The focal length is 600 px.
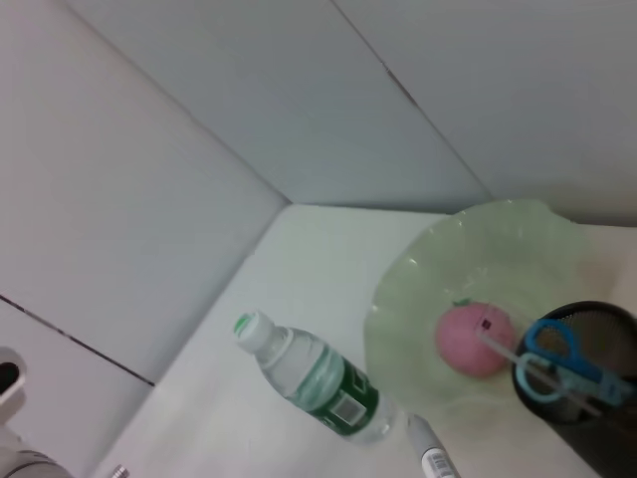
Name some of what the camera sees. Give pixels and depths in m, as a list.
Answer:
- pen holder [597,438]: 0.346 m

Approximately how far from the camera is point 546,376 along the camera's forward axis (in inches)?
14.84

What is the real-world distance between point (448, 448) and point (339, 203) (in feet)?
1.434

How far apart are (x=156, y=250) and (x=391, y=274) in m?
0.428

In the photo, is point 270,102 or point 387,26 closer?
point 387,26

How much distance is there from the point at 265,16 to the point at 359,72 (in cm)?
10.6

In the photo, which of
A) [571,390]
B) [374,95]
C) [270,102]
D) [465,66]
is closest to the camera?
[571,390]

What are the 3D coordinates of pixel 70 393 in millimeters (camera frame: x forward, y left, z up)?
(850, 356, -214)

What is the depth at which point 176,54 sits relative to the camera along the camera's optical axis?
737 millimetres

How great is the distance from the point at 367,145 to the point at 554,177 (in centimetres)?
21.9

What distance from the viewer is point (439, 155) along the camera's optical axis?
629mm

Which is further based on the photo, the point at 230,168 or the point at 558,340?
the point at 230,168

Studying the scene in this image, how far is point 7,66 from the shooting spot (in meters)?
0.746

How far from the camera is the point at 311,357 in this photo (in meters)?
0.506

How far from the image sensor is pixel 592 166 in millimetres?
503

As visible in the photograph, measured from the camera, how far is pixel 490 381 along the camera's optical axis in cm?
51.2

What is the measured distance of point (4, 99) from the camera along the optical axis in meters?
0.750

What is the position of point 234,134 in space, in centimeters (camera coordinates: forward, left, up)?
(85.7, 12.9, 15.0)
